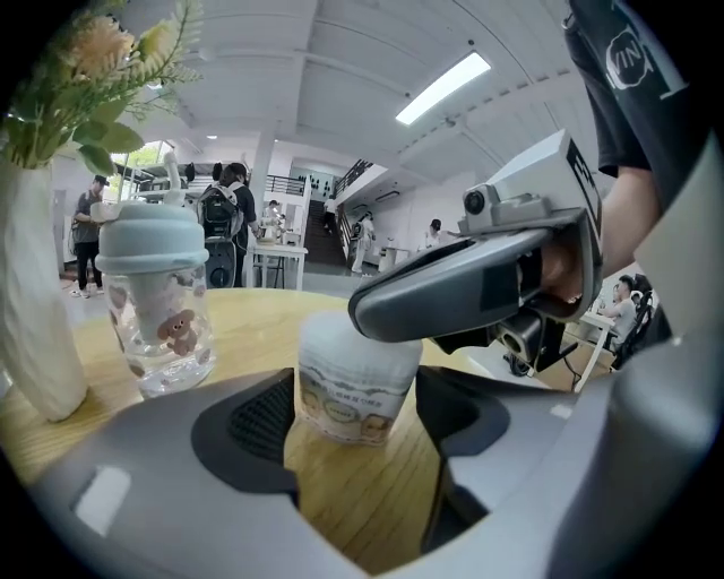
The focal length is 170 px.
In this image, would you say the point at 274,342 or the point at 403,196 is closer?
the point at 274,342

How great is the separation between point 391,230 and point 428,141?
3085 mm

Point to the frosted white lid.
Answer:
(334,338)

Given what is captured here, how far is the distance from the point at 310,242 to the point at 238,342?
5545mm

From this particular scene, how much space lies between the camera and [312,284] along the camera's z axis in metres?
3.251

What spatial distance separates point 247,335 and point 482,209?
0.301m

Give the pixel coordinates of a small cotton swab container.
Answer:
(352, 390)

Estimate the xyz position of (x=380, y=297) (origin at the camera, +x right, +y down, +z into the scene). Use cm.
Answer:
(1.0, 0.5, 7.2)

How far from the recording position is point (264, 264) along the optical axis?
2145 millimetres

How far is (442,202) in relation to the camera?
3.502 m

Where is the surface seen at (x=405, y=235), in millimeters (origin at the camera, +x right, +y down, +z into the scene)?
(1355, -1454, 4651)

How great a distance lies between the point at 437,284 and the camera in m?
0.065

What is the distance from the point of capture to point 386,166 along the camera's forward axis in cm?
305.4

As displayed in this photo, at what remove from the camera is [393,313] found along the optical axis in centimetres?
7.1

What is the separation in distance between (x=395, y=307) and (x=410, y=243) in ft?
15.726

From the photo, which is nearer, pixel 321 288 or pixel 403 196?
pixel 321 288

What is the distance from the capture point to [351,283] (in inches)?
139.17

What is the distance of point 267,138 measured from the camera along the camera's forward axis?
82.11 inches

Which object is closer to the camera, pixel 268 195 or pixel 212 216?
pixel 212 216
